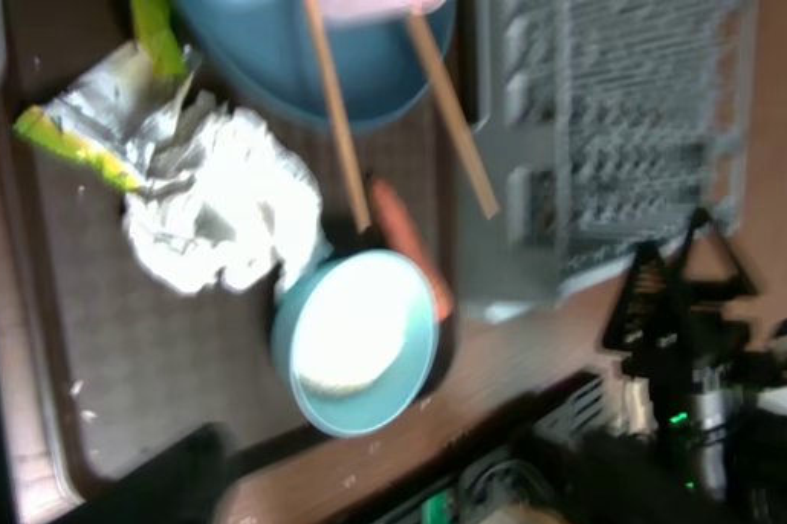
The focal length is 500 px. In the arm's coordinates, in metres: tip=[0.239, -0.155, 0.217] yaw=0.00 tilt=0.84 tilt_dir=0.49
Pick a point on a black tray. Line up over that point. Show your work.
Black tray: at (158, 368)
Where the gripper would land: (96, 307)
Gap right in the picture: about 0.029 m
Gap up in the picture: about -0.038 m
Picture right, in the arm's axes = (cos(yaw), sin(yaw)) = (cos(0.00), sin(0.00)) = (1.000, 0.000)
Picture up, in the arm's axes = (-sin(yaw), cos(yaw)) = (0.000, 1.000)
Move = gap right * picture right + gap up * picture up = 0.029 * (1.000, 0.000) + (-0.038) * (0.000, 1.000) = (0.029, -0.038) m
Target = tip + move = (0.239, -0.155) + (0.029, -0.038) = (0.268, -0.193) m
Length of the move = sqrt(0.029^2 + (-0.038)^2) = 0.048 m
Lined up already (within 0.02 m)? 0.048 >= 0.02, so no
